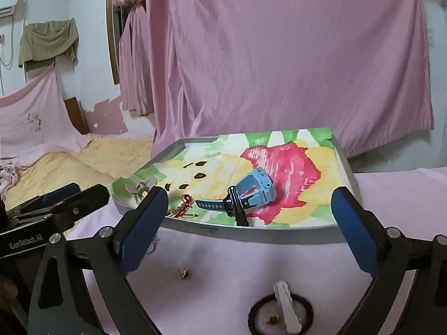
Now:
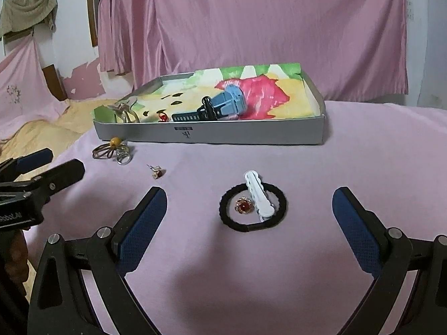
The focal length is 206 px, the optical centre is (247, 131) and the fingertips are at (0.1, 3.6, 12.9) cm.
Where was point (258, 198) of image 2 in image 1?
[286, 311]
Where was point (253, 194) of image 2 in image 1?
[282, 307]
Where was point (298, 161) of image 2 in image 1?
[329, 263]
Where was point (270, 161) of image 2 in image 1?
[299, 265]
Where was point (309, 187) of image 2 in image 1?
[336, 296]
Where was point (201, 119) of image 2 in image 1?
[227, 211]
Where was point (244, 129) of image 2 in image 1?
[274, 235]
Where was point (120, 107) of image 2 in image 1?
[139, 189]
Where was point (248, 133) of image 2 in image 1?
[278, 239]
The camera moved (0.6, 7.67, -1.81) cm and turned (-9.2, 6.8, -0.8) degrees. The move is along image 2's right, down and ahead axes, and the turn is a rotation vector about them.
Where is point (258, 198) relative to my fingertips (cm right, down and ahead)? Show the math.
Match in image 1: (286, 311)
Lens distortion: too large to triangulate
Estimated depth ≈ 16.2 cm
Right of the camera = (x - centre x) · depth / focal length = (258 - 247) · 16.2 / 206 = 0.9 cm
Down from the camera = (y - centre y) · depth / focal length = (198 - 131) · 16.2 / 206 = 5.3 cm
From the fingertips = (right, down, depth) - fingertips = (0.9, 5.3, 16.2) - (0.1, 3.6, 12.9) = (0.8, 1.7, 3.3) cm
Between the fingers? no
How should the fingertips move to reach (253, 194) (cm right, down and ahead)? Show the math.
Match in image 1: (282, 307)
Lens distortion: too large to triangulate
Estimated depth ≈ 16.6 cm
Right of the camera ≈ 0.5 cm
Down from the camera ≈ 5.3 cm
From the fingertips = (right, down, depth) - fingertips = (0.5, 5.3, 16.6) - (0.1, 3.6, 12.9) = (0.4, 1.7, 3.7) cm
Between the fingers? no
